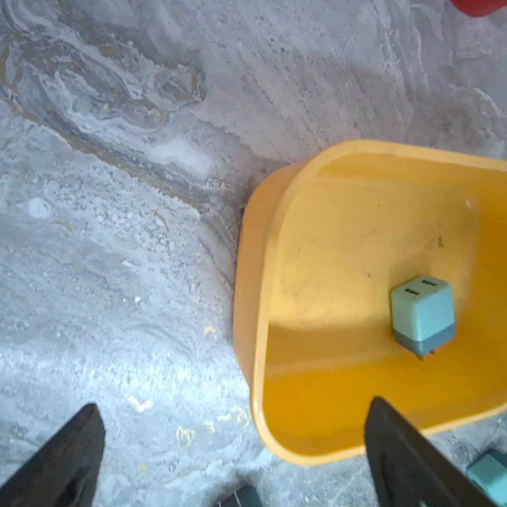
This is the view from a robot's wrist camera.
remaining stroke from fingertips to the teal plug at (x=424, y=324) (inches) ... 5
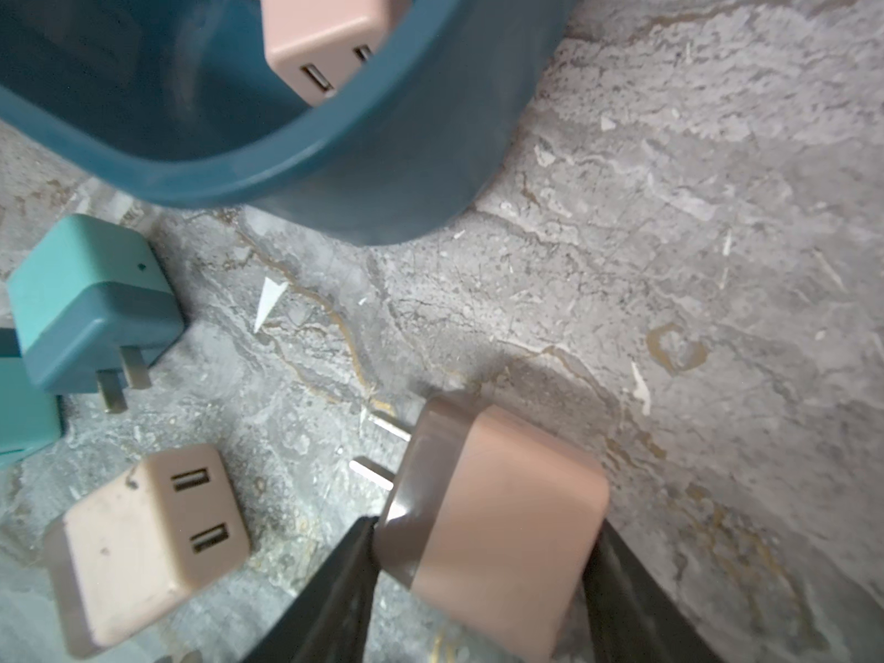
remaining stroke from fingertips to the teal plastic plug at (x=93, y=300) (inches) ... 2
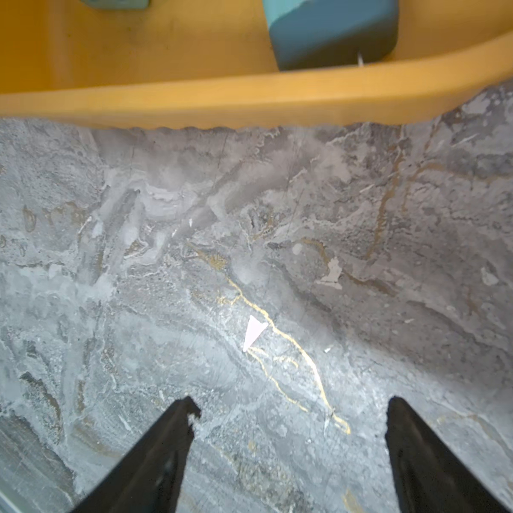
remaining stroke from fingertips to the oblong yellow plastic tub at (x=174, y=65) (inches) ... 4
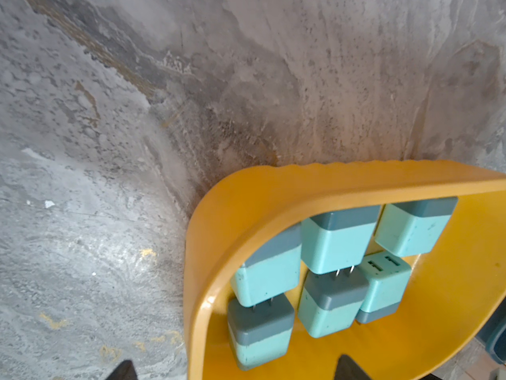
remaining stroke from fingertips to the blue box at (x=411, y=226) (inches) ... 4
